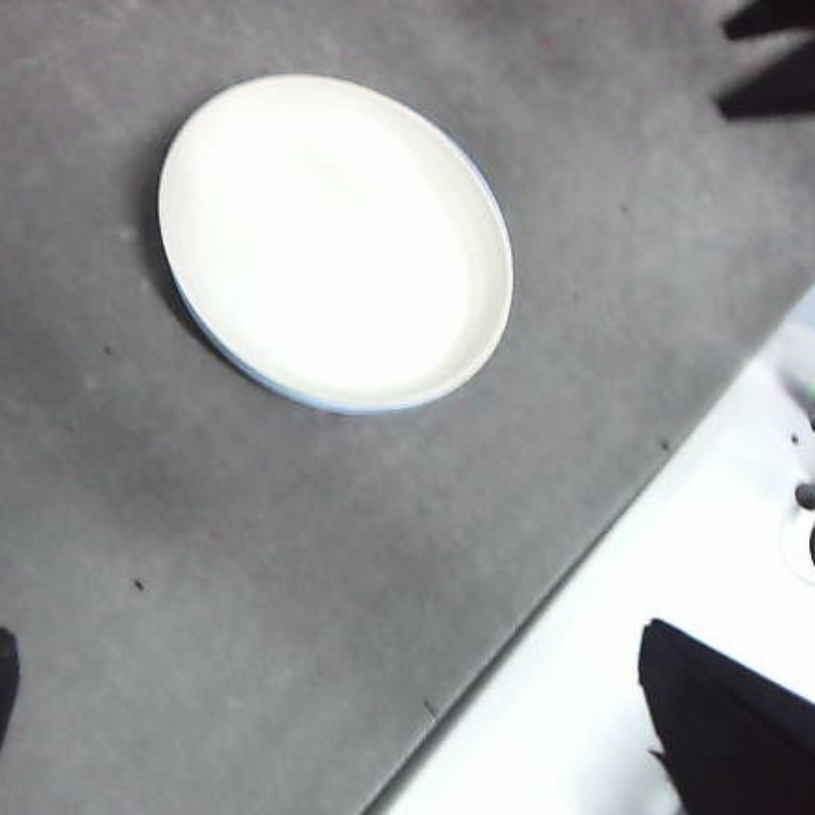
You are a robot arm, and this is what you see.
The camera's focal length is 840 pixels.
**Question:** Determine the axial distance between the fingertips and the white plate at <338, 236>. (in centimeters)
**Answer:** approximately 38.6 centimeters

